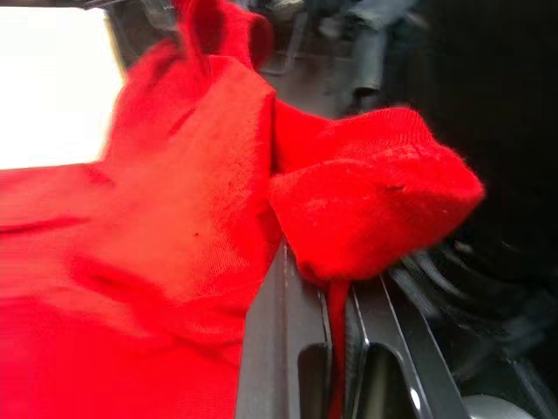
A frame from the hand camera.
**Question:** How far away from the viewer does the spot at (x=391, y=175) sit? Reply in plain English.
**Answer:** The spot at (x=391, y=175) sits 5.8 cm from the camera.

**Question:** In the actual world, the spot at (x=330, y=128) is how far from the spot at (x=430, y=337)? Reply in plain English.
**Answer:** The distance of the spot at (x=330, y=128) from the spot at (x=430, y=337) is about 5.1 cm.

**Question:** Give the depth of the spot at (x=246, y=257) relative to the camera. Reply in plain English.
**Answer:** The range from the camera to the spot at (x=246, y=257) is 9.2 cm.

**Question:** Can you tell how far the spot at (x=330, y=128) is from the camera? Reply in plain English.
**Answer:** The spot at (x=330, y=128) appears at a camera distance of 8.5 cm.

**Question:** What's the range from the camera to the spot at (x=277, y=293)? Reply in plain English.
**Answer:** The estimated depth of the spot at (x=277, y=293) from the camera is 6.7 cm.

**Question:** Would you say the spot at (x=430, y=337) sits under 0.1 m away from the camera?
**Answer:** yep

